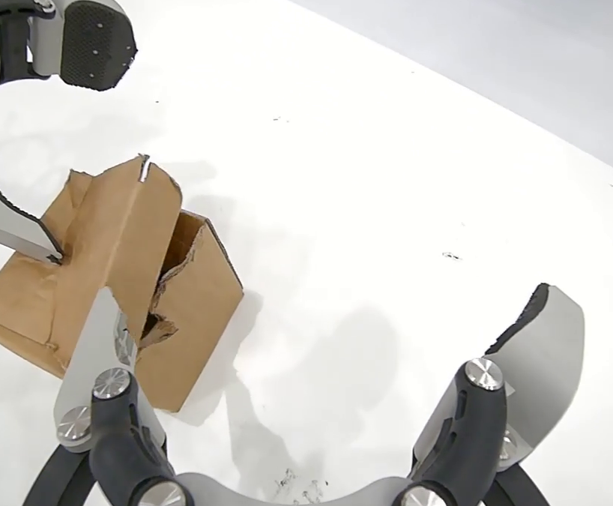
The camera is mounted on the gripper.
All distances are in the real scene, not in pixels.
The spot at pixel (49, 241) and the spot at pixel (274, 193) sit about 14.8 centimetres from each other.
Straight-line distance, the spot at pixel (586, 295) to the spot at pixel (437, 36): 147.5 centimetres.
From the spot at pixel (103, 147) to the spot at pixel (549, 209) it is 34.7 centimetres.
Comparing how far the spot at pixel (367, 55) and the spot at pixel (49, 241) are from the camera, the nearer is the spot at pixel (49, 241).
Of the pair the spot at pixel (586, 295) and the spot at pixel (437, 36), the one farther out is the spot at pixel (437, 36).
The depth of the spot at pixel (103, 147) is 29.6 centimetres.
